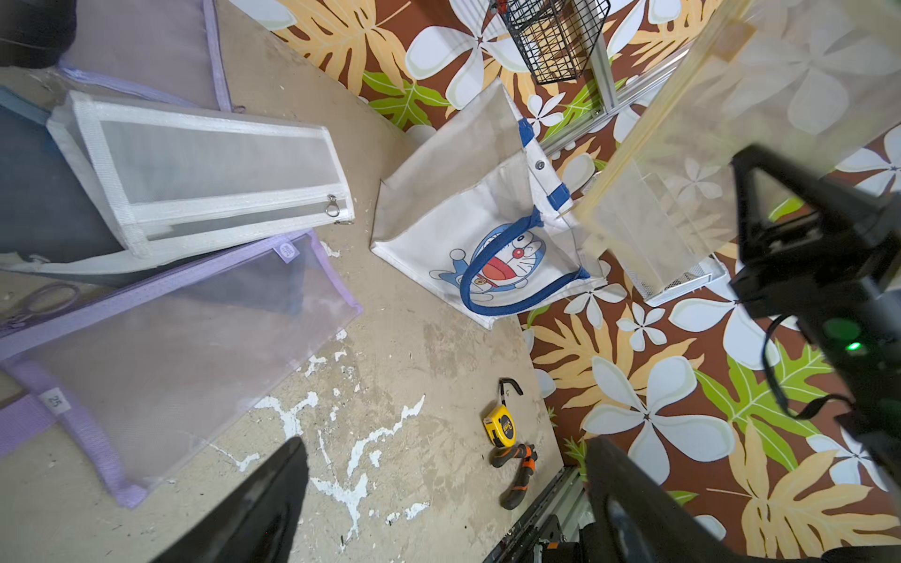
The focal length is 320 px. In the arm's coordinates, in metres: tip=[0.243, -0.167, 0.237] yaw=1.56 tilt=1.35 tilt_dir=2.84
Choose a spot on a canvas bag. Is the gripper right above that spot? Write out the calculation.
Canvas bag: pixel (470, 227)
Where the gripper would land: (173, 522)
Offset right in the image ≈ 0.150 m
Offset up in the image ≈ 0.304 m
Image right, in the arm's axes = (cos(yaw), sin(yaw)) = (cos(1.56), sin(1.56)) = (0.011, 1.000)
Image up, in the arm's axes = (-sin(yaw), cos(yaw)) = (-1.000, 0.011)
Move = offset right · image right + offset up · image up = 0.150 · (0.011, 1.000) + 0.304 · (-1.000, 0.011) = (-0.302, 0.153) m
Goal = tip + move = (0.243, -0.167) + (-0.302, 0.153) = (-0.059, -0.014) m
Length of the move = √((-0.302)² + 0.153²) = 0.339 m
Lined up (within 0.02 m)? 0.339 ≥ 0.02, so no
